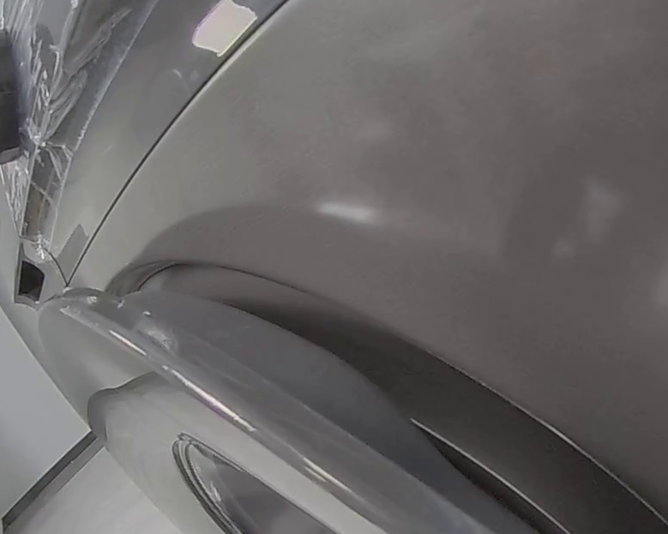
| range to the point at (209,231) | 143mm |
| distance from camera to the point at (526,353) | 87mm |
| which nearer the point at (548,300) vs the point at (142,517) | the point at (548,300) |
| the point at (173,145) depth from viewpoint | 132mm |
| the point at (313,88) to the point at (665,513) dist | 126mm |
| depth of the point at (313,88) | 93mm |
